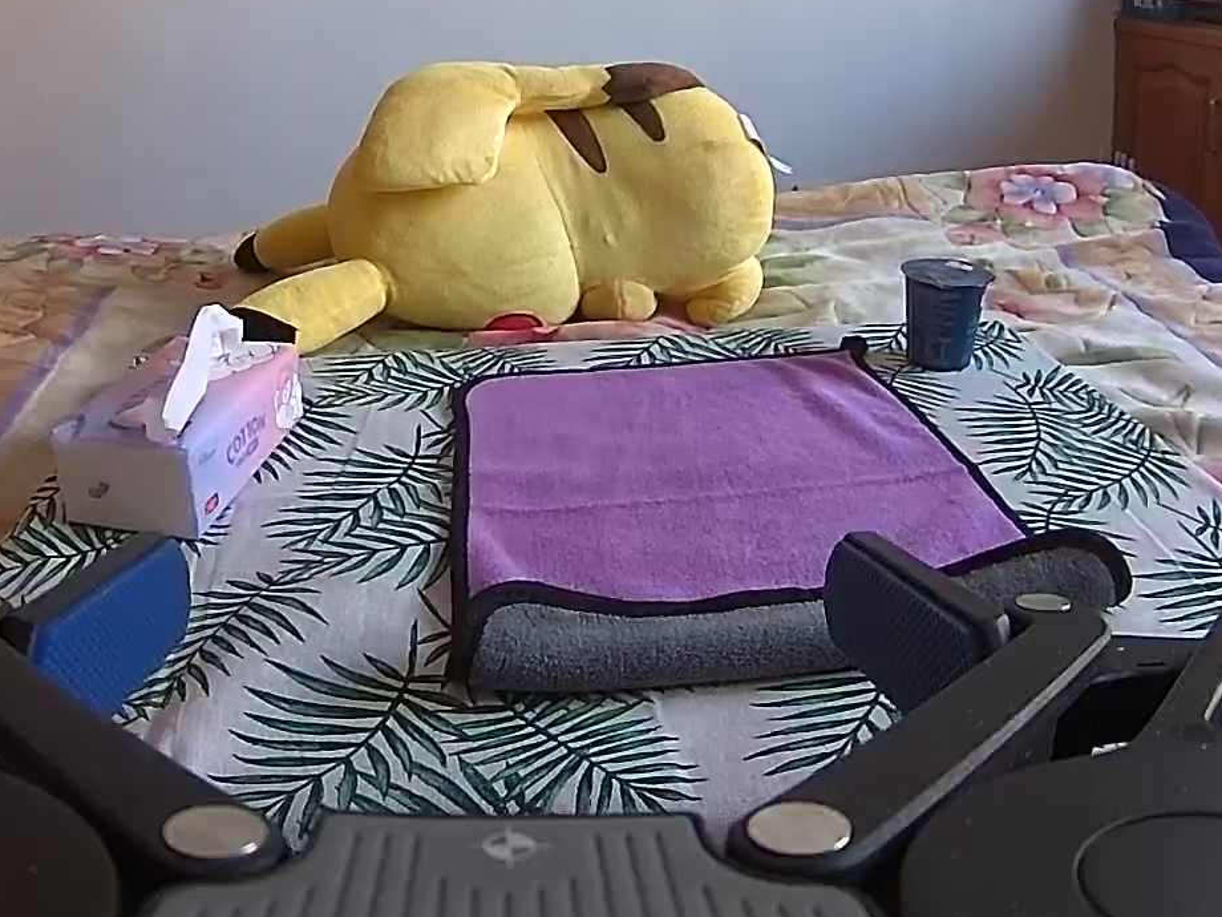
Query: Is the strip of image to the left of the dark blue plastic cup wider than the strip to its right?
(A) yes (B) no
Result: A
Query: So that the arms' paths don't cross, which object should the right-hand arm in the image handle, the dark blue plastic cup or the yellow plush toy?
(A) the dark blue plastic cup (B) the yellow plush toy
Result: A
